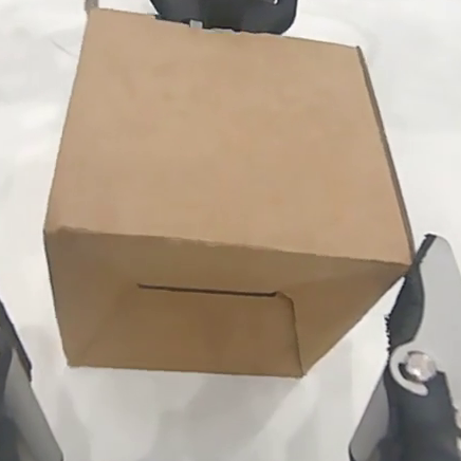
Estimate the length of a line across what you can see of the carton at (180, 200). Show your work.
Actual size ≈ 7.9 cm
Edges: (52, 180), (411, 237)
Size in the image = √((411 − 52)² + (237 − 180)²) = 363 px
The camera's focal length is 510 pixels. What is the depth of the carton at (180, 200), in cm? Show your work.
Depth = focal length × actual size ÷ size in the image = 510 × 7.9 ÷ 363 = 11.1 cm
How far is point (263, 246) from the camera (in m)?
0.103
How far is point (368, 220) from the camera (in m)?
0.109
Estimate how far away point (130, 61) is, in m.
0.132
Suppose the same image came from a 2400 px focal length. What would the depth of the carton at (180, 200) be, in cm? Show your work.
Depth = focal length × actual size ÷ size in the image = 2400 × 7.9 ÷ 363 = 52.2 cm
